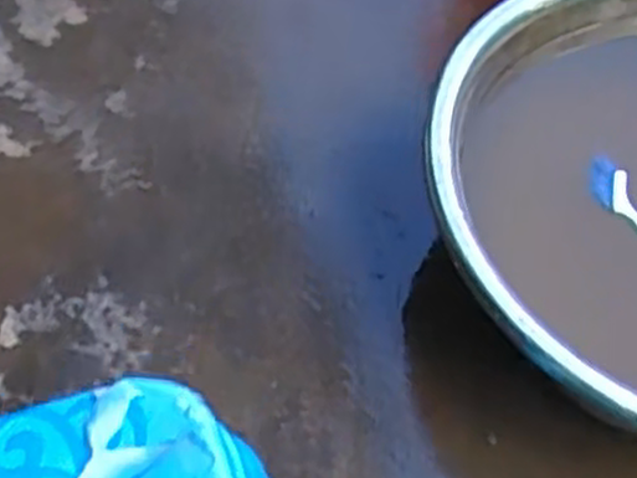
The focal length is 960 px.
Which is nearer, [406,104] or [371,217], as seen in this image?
[371,217]

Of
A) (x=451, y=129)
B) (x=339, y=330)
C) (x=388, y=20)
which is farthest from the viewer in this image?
(x=388, y=20)

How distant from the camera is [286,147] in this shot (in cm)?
117.2

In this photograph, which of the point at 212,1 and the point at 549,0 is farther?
the point at 212,1

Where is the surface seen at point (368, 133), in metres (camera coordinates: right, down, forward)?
(0.061, -0.129, 1.174)

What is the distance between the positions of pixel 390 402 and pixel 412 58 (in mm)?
507

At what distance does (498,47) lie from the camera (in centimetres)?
101.2

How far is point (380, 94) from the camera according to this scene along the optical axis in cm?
122.2

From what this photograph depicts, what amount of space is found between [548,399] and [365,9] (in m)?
0.644

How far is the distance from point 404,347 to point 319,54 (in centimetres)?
47.8

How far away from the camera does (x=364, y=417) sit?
3.139ft

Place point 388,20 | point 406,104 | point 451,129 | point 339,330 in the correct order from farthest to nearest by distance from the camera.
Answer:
point 388,20 → point 406,104 → point 339,330 → point 451,129

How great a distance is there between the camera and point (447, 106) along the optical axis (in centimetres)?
93.4

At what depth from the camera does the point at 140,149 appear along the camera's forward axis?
1147 millimetres

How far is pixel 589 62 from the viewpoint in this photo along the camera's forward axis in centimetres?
105.8

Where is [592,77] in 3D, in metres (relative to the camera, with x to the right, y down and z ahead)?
(0.306, -0.181, 1.044)

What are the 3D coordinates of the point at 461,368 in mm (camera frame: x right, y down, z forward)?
(148, 134, 987)

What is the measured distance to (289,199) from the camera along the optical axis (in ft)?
3.635

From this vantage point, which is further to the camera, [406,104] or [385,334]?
[406,104]

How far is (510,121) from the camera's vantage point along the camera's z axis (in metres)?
1.030

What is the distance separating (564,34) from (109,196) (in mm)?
547

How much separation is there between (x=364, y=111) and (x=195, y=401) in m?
0.803

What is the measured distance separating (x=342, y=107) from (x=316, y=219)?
0.191 meters
